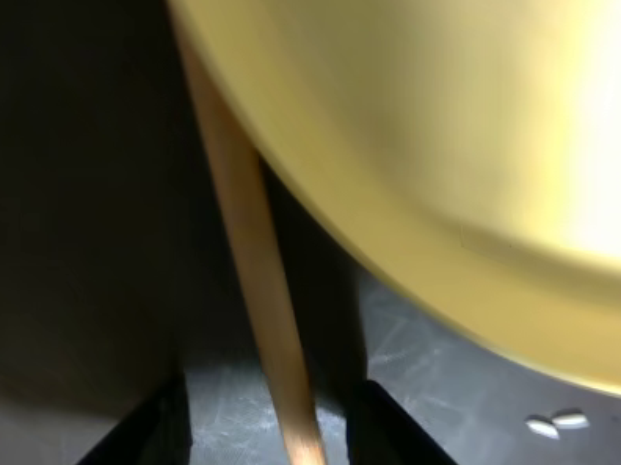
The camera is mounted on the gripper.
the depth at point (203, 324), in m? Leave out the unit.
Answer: 0.087
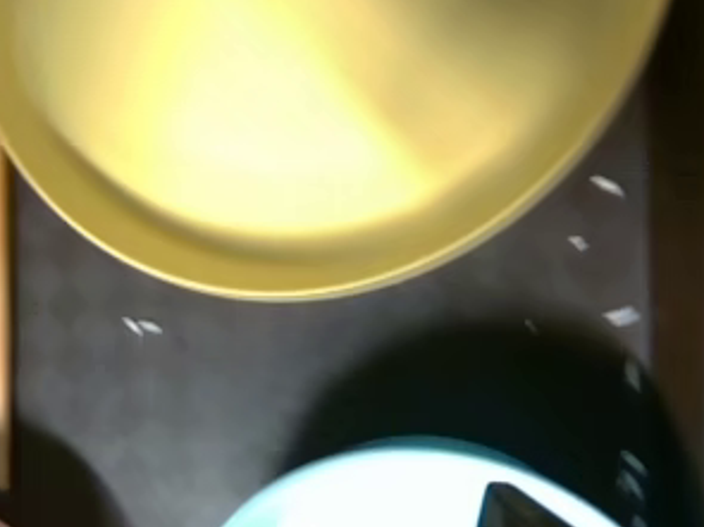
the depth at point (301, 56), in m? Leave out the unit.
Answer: 0.214
